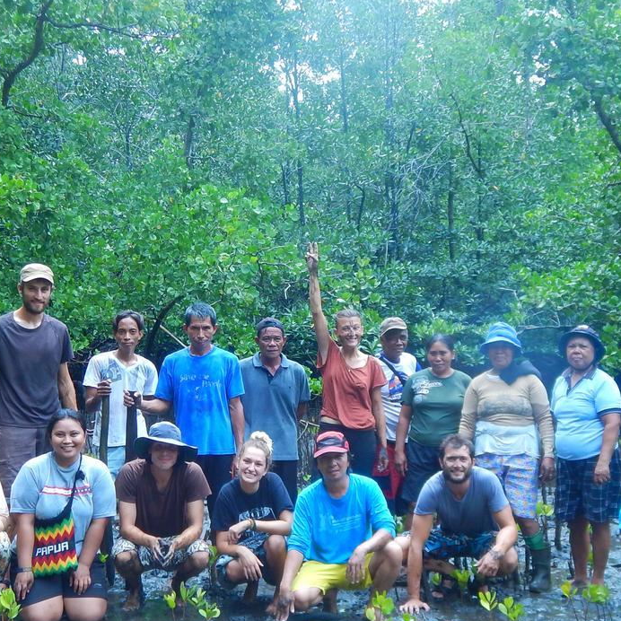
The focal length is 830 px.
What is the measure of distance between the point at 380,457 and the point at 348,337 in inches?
40.5

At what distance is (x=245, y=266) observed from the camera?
383 inches

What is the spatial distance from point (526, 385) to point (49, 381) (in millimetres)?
3469

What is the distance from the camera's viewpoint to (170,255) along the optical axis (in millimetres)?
10526

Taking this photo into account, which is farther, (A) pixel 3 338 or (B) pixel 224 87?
(B) pixel 224 87

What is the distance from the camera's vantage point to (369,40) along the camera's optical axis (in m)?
21.6

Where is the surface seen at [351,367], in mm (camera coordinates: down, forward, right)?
(455, 6583, 325)

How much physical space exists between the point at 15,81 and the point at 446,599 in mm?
11363

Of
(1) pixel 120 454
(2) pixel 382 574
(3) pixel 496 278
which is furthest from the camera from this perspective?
(3) pixel 496 278

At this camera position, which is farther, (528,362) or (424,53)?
(424,53)

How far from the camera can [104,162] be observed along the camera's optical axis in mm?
16342

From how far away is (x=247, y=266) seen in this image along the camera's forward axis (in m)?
9.72

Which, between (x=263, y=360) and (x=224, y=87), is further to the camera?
(x=224, y=87)

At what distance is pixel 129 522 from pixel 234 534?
2.42 ft

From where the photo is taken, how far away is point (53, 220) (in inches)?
439

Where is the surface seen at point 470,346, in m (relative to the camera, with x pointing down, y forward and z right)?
(0.57, 12.99, 2.51)

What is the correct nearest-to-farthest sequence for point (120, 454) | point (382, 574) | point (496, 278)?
point (382, 574) → point (120, 454) → point (496, 278)

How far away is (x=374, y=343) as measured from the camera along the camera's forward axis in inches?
423

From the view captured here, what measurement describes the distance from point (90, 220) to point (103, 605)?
755 centimetres

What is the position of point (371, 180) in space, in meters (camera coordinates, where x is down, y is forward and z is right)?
(-2.70, 17.39, 1.28)

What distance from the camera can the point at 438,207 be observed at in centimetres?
1689

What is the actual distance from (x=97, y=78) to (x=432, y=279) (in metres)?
8.03

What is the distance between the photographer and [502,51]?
52.7 ft
